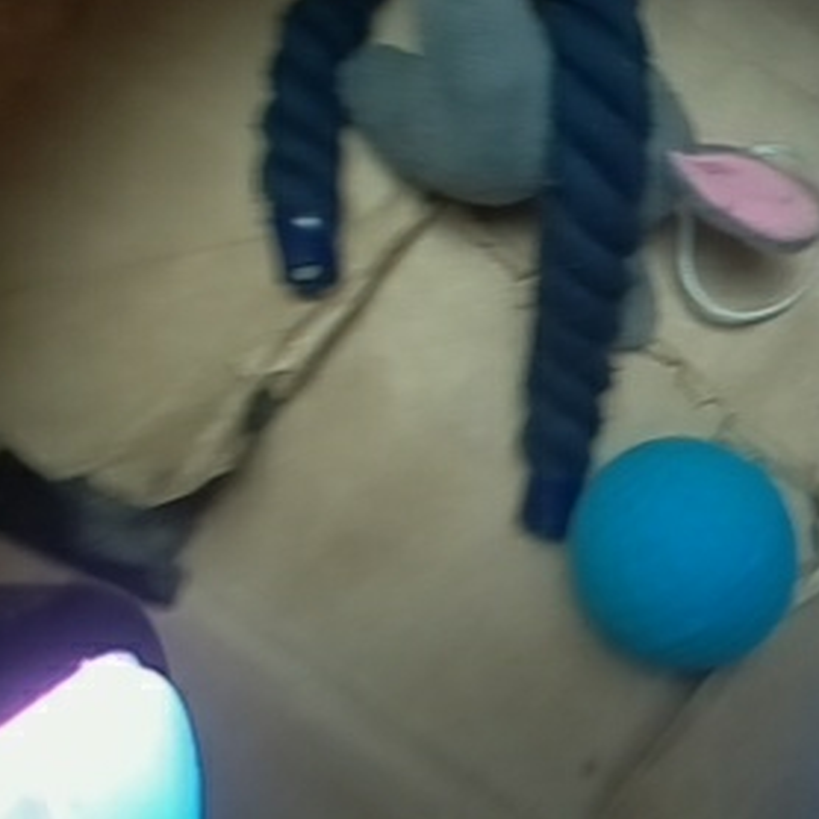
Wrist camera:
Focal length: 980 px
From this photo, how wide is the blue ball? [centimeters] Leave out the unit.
4.1

